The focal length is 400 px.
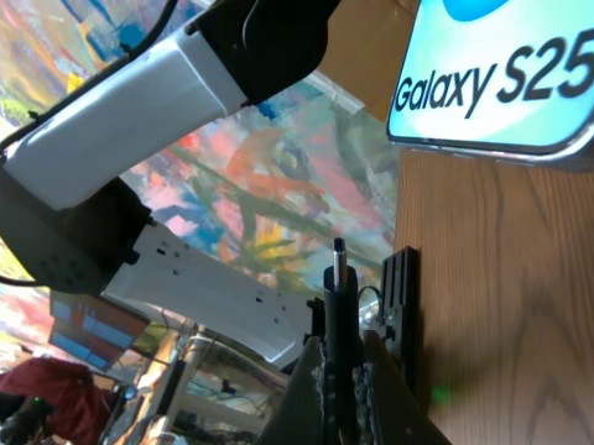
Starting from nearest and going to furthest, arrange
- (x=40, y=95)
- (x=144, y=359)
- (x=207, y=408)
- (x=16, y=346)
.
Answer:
1. (x=40, y=95)
2. (x=207, y=408)
3. (x=144, y=359)
4. (x=16, y=346)

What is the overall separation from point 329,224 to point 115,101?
0.968 meters

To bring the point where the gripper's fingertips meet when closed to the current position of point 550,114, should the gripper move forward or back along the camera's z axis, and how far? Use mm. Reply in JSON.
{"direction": "back", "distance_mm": 44}

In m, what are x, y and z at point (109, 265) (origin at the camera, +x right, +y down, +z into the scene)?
(-0.154, 0.035, 0.346)

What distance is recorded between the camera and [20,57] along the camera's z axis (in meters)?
0.994

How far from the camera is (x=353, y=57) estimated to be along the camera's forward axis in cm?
77.5

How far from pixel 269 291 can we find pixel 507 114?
37.9cm

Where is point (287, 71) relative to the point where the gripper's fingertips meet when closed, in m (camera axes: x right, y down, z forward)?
(-0.013, -0.123, 0.139)

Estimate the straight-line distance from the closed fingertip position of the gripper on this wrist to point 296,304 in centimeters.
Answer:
34.1

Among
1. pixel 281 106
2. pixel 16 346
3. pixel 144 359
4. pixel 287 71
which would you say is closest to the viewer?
pixel 287 71

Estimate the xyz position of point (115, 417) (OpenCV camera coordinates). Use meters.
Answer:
(-0.965, 1.045, 2.234)

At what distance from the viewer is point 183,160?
1.147m

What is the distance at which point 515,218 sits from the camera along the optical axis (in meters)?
0.464

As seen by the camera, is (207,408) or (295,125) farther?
(207,408)

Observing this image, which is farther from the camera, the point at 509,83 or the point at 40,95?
the point at 40,95

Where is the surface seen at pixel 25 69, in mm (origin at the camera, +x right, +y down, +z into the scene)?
(-650, -368, 1017)

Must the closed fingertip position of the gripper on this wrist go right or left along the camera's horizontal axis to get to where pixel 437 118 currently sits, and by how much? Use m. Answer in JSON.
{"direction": "right", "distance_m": 0.021}

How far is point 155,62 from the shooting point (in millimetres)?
239

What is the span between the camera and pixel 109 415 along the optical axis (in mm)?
2396

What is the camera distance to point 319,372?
0.077 meters

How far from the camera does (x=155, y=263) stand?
37.1cm

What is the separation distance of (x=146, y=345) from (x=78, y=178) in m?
1.931

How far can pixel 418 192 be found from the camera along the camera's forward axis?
69.1 cm

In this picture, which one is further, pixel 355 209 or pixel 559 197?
pixel 355 209

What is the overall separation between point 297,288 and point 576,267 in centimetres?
119.2

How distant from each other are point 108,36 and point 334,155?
0.561 meters

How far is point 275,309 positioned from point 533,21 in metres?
0.381
